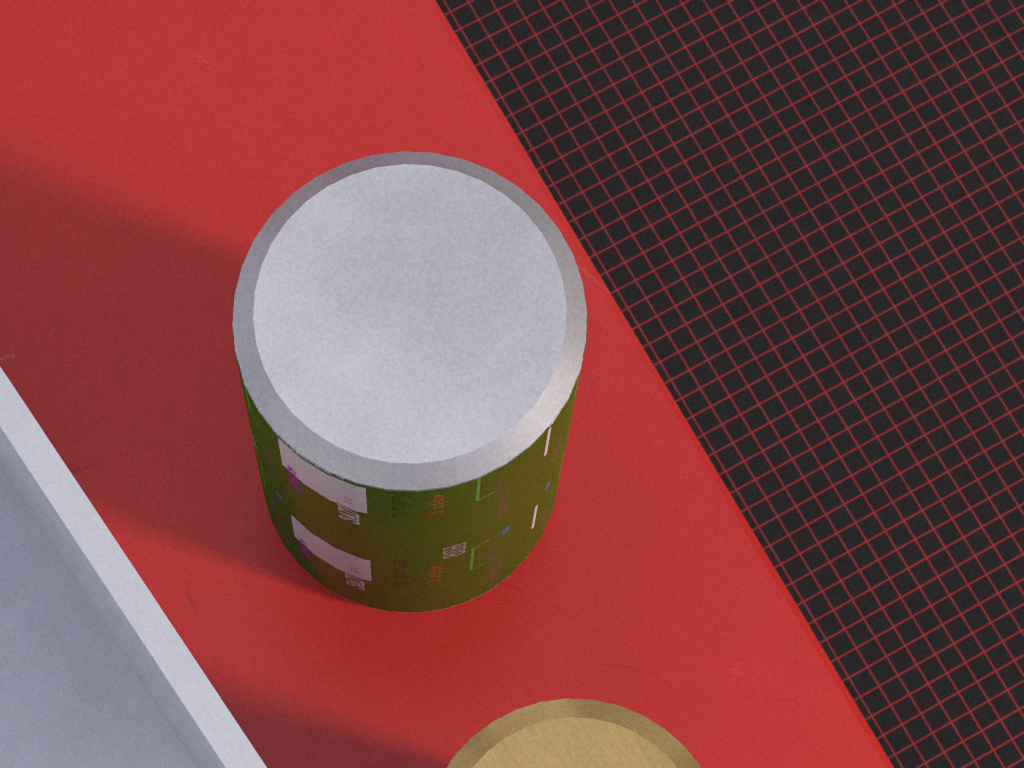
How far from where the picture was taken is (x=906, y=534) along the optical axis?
5.210 feet

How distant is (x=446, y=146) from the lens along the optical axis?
687 mm

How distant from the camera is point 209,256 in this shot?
678 mm

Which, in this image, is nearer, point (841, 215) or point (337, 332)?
point (337, 332)

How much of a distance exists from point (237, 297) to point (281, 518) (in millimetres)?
87

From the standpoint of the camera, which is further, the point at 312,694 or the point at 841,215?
the point at 841,215

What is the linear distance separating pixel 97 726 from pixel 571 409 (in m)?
0.142

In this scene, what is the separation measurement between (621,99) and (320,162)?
3.207ft

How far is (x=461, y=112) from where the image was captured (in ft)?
2.261

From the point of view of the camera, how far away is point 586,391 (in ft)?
2.204

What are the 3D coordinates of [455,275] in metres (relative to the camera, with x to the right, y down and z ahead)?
(-0.010, -0.020, 0.550)

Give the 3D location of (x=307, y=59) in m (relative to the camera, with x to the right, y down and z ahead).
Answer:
(-0.048, -0.076, 0.691)

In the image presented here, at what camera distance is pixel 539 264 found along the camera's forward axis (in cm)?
55.1

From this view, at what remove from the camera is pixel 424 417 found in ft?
1.780

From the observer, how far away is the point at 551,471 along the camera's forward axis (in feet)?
1.958

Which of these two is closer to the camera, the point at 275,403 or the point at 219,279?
the point at 275,403
